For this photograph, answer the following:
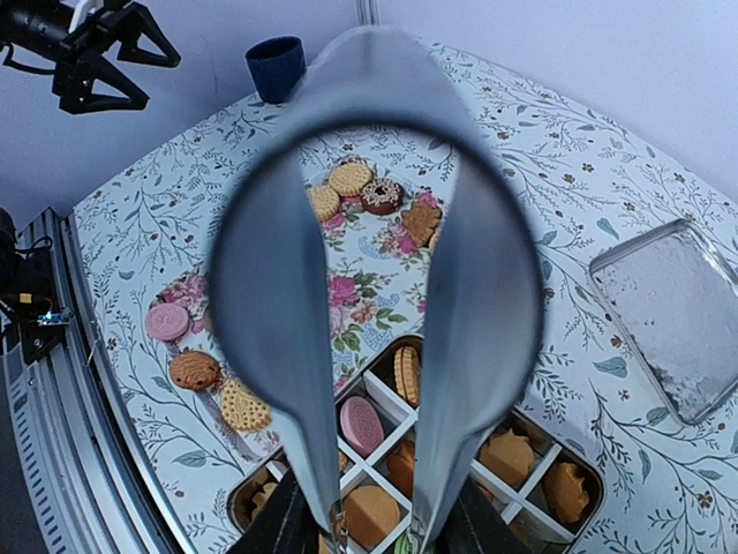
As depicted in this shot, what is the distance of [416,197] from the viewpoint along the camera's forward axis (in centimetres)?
40.8

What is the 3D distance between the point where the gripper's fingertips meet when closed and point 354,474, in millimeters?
146

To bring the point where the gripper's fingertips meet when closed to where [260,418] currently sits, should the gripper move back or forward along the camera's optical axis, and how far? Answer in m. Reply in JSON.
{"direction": "forward", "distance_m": 0.189}

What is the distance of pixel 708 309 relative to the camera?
29.4 cm

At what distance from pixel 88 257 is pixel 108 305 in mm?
108

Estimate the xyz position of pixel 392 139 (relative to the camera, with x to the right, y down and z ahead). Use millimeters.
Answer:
(29, -174, 484)

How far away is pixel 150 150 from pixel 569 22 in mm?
717

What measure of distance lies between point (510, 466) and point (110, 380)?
1.222 feet

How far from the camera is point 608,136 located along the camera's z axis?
1.495 ft

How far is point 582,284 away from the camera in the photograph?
333 millimetres

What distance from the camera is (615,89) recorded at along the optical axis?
45.0 cm

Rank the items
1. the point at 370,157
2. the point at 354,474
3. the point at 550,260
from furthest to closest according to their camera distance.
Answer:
the point at 370,157 > the point at 550,260 > the point at 354,474

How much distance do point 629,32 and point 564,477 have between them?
1.744 ft

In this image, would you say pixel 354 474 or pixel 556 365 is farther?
pixel 556 365

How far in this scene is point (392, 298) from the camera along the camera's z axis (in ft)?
1.13

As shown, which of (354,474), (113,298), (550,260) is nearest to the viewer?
(354,474)

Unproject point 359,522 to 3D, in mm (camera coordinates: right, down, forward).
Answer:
(-7, 154, 212)

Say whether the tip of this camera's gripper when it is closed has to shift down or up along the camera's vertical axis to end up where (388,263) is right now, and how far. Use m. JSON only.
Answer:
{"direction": "up", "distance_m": 0.063}

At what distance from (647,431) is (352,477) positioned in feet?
0.78

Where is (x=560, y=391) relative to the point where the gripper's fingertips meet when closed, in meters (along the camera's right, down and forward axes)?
(0.151, 0.041, 0.187)

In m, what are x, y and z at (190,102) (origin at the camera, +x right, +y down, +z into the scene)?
(-0.321, -0.308, 0.607)

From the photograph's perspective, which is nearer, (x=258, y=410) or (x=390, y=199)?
(x=258, y=410)

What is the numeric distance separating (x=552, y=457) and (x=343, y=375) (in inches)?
6.74

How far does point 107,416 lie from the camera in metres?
0.31

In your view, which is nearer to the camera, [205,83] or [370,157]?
[370,157]

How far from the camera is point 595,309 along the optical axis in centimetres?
31.7

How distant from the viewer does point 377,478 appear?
0.711ft
